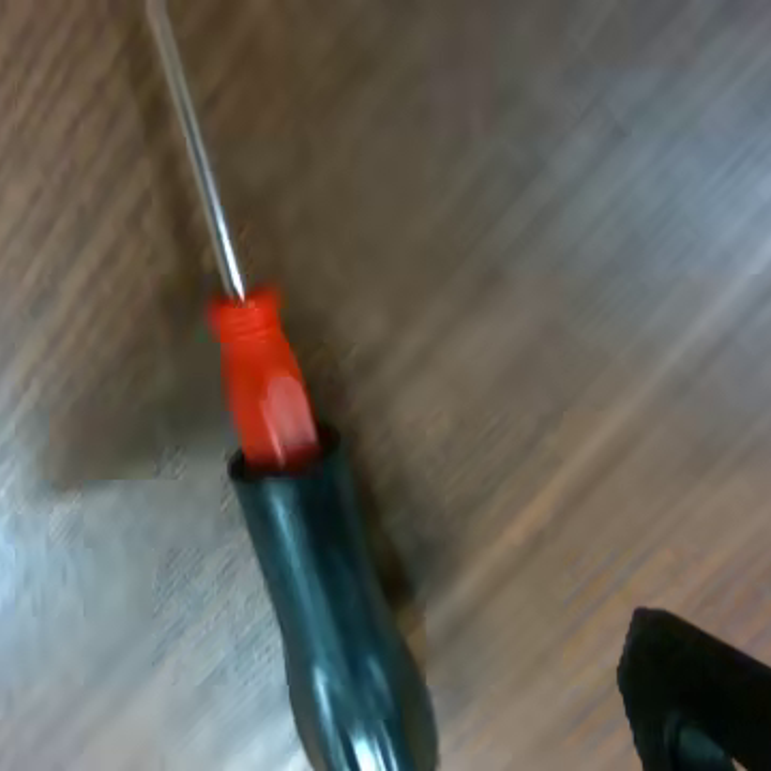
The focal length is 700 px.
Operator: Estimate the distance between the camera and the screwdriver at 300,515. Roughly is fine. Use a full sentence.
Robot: In camera coordinates, the screwdriver at 300,515 has a depth of 0.10 m.
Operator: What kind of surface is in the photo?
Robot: A brown wood-grain surface
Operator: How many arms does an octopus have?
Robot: Eight arms
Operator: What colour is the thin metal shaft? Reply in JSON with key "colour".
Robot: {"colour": "silver"}
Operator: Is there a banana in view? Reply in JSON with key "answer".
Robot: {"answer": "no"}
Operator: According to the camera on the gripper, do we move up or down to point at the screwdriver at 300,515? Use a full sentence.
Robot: Per the wrist feed, pointing the jaws at the screwdriver at 300,515 needs a move up.
